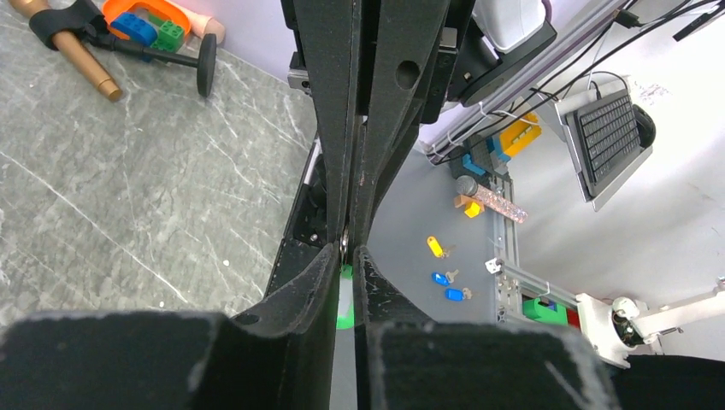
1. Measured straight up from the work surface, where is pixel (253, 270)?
0.0 inches
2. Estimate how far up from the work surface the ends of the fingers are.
18.1 inches
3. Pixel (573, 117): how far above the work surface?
14.0 inches
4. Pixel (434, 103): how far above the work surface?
19.2 inches
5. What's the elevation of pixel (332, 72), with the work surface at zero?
19.8 inches
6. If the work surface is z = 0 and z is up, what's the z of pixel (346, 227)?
18.1 inches
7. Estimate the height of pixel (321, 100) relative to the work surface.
19.4 inches
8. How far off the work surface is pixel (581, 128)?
14.0 inches
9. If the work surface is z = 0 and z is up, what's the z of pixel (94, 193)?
0.0 inches
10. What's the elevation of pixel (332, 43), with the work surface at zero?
20.1 inches
